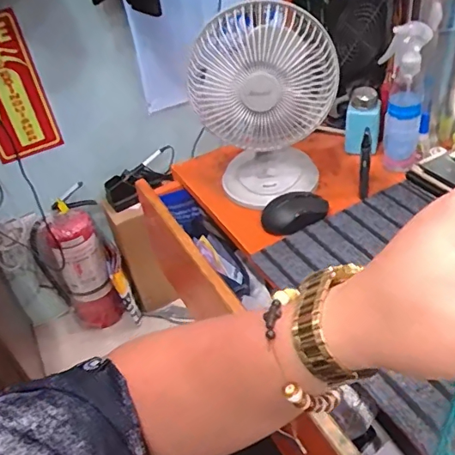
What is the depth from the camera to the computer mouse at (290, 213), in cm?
68.9
